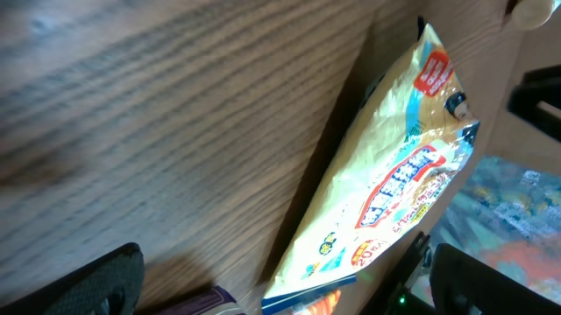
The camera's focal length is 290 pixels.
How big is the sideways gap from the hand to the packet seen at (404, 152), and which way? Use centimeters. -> Estimate: 8.7 centimeters to the right.
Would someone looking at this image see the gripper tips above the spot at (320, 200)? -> No.
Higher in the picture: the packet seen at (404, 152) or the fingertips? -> In the picture, the packet seen at (404, 152) appears higher than the fingertips.
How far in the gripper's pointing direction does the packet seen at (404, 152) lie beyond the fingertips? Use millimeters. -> 110 millimeters in the pointing direction.
